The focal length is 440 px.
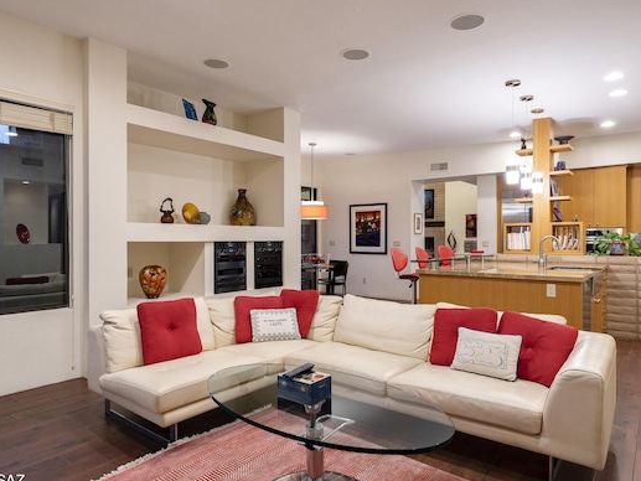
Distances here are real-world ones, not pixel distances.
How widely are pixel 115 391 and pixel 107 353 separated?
0.26m

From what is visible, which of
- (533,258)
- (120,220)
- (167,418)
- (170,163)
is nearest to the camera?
(167,418)

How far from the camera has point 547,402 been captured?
2.21 metres

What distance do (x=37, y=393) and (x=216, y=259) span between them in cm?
200

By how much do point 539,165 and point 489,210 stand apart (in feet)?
6.39

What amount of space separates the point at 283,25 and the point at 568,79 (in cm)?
312

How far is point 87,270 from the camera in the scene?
3672 millimetres

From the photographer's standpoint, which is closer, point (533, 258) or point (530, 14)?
point (530, 14)

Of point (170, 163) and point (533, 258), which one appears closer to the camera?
point (170, 163)

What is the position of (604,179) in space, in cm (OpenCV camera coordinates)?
(450, -97, 701)

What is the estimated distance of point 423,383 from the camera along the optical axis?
259 centimetres

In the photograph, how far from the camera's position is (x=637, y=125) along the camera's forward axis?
6377 mm

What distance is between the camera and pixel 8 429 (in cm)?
279

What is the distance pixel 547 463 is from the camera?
96.5 inches

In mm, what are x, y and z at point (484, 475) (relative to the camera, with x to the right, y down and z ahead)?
(864, 1242, 2327)

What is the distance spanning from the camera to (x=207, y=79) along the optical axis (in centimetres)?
458

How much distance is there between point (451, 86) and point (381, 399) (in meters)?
3.74

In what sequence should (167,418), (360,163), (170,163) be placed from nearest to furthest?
(167,418) → (170,163) → (360,163)

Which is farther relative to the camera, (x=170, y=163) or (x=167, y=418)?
(x=170, y=163)

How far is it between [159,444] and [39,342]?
1.69 metres

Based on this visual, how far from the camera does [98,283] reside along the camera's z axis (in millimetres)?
3697

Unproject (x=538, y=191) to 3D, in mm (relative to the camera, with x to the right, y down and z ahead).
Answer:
(2872, -646, 5804)

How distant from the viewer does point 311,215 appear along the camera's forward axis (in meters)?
7.34
